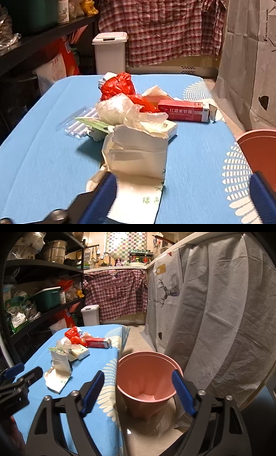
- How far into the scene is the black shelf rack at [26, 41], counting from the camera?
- Approx. 49.7 centimetres.
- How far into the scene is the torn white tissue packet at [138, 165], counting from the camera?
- Approx. 26.8 centimetres.
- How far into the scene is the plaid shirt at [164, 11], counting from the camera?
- Approx. 118.7 centimetres.
